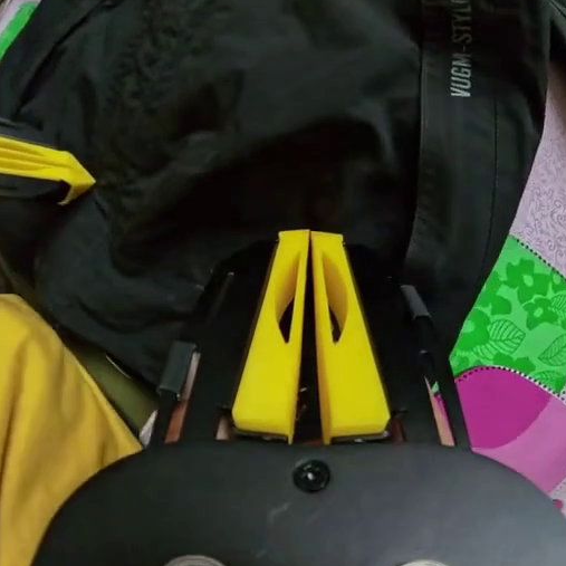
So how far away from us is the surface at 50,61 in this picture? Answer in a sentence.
The surface at 50,61 sits about 9.6 in away.
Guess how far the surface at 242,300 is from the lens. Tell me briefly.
Maybe 3.5 in.
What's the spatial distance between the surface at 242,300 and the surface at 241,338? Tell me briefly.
Somewhere around 0.5 in.
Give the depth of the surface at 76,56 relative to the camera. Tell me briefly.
About 9.0 in from the camera.
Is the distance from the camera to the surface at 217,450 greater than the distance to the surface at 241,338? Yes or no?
No
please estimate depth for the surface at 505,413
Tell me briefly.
6.5 in, roughly.
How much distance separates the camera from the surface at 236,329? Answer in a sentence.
The surface at 236,329 sits about 3.2 in away.
